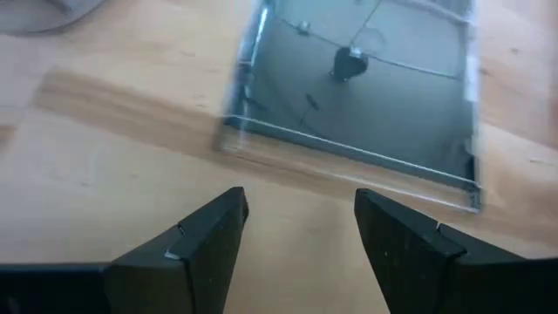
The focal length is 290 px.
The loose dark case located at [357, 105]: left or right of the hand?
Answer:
right
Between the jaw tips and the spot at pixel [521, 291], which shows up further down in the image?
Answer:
the spot at pixel [521, 291]
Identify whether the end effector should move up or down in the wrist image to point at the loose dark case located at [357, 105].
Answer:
up
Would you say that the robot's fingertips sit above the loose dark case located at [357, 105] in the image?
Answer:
no
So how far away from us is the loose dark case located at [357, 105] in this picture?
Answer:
0.137m
